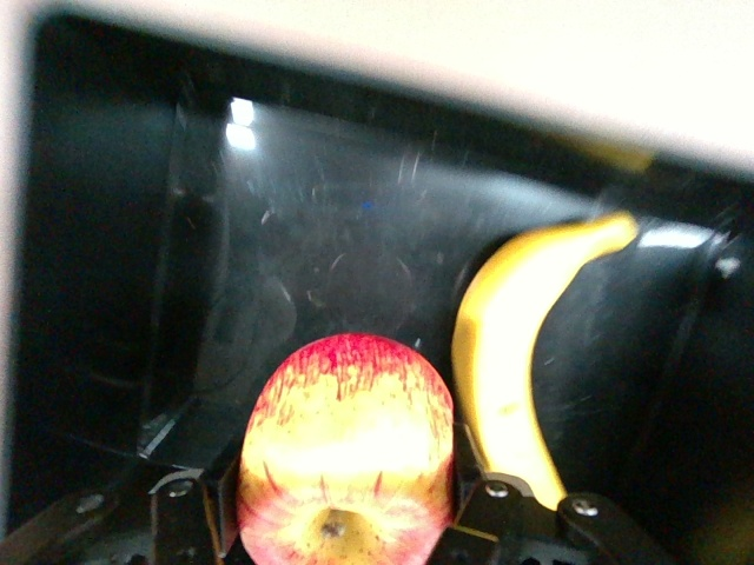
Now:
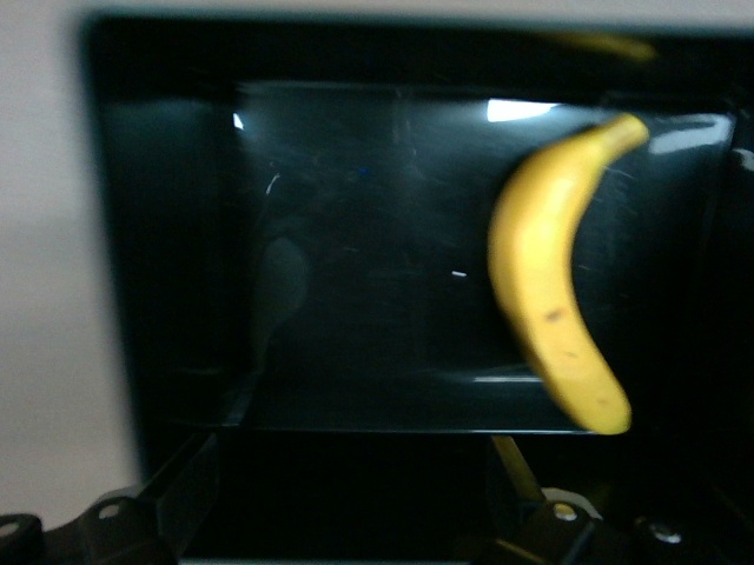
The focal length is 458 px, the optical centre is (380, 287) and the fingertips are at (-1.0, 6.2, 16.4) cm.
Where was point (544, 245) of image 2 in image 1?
[507, 333]
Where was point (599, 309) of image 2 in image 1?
[555, 408]
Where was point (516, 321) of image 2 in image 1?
[467, 409]
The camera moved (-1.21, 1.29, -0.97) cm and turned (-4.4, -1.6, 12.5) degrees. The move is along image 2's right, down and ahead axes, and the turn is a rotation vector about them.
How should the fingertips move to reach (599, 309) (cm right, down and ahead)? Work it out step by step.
Match in image 1: (555, 408)
Lens distortion: small
Corrected for the turn = (555, 408) rotated by (4.4, 1.6, -12.5) degrees = (585, 331)
Shift in y = 331 − 309 = 22 px
Pixels from centre = 331 − 287 = 44 px
Depth = (focal length × move down − pixels from centre × move ahead) / shift = (458 × 1.29 − 44 × (-0.97)) / 22 = (590.82 − (-42.68)) / 22 = 633.5 / 22 = 28.8 cm
Right of the camera = (x − centre x) × depth / focal length = (599 − 380) × 28.8 / 458 = 13.8 cm
Down from the camera = (y − centre y) × depth / focal length = (309 − 287) × 28.8 / 458 = 1.4 cm
Offset = (right, down, depth) − fingertips = (13.8, 1.4, 28.8) − (-1.0, 6.2, 16.4) = (14.8, -4.8, 12.4) cm
Between the fingers? no
